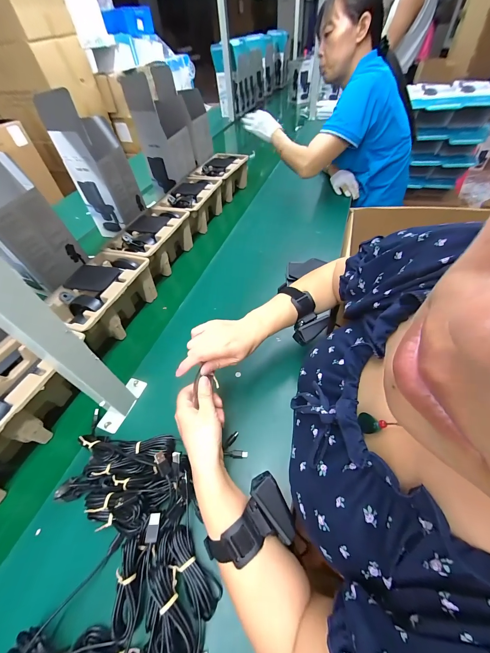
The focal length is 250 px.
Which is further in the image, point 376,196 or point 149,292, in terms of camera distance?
point 376,196

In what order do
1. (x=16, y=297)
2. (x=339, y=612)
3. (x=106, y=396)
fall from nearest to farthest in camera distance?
(x=339, y=612) < (x=16, y=297) < (x=106, y=396)

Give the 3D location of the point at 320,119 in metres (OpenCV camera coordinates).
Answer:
(0.450, -1.231, 1.504)

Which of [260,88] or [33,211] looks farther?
[260,88]

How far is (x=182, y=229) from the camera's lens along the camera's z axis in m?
0.725

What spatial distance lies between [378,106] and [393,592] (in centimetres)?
105.7

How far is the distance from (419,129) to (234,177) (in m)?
0.904

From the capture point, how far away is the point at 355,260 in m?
0.354

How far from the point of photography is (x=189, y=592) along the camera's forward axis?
0.975 feet

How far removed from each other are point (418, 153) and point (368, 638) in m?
1.648

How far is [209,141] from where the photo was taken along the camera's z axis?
928 millimetres

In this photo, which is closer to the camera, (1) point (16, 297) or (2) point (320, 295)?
(1) point (16, 297)

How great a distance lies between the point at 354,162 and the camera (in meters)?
0.871

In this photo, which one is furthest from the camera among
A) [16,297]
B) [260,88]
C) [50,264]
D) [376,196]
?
[260,88]

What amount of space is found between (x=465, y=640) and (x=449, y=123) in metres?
1.654

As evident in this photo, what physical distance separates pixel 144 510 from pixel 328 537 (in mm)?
256

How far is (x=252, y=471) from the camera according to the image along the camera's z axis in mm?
377

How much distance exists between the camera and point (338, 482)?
22.1 centimetres

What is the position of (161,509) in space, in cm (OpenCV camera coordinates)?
(-11.6, 25.5, 35.3)

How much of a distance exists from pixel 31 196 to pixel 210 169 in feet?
1.850

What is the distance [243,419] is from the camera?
0.432 meters

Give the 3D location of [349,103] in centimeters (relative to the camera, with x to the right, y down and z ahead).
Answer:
(29.9, -64.1, 72.8)

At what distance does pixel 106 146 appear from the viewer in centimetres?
79.4
